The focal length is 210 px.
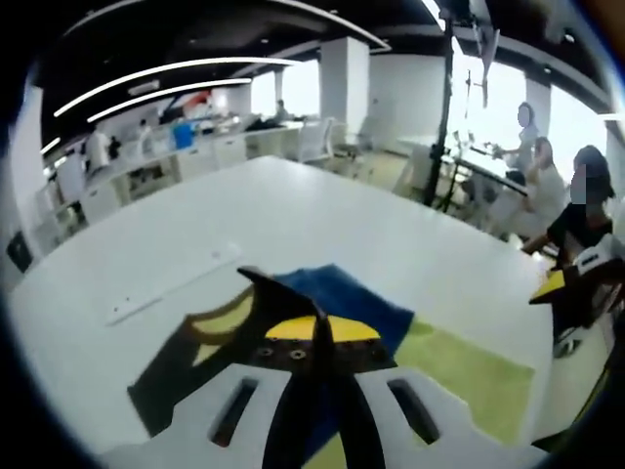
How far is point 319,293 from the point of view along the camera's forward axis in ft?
0.891

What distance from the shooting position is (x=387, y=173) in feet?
10.556

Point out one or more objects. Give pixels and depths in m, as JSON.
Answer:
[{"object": "desk", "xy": [479, 161], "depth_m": 0.491}, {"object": "white strip", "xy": [171, 283], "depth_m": 0.272}]

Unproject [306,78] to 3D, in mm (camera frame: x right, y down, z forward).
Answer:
(-373, -3886, 4307)

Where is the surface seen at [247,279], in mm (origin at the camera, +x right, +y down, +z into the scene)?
(-111, 76, 296)

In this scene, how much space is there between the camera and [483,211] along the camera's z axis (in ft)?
4.651

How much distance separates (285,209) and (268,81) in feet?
20.698

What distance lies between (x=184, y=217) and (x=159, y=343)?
0.360 metres

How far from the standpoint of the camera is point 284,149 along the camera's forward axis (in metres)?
2.724

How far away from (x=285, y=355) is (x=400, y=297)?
23.7 centimetres

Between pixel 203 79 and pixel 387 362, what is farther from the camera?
pixel 203 79

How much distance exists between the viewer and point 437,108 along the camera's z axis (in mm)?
3153

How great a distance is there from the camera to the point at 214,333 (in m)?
0.210

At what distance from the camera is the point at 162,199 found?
1.834 feet

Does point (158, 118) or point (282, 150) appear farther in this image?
point (158, 118)

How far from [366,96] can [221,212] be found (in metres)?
4.539

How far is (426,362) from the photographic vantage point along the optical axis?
0.588 ft

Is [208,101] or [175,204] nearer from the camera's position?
[175,204]
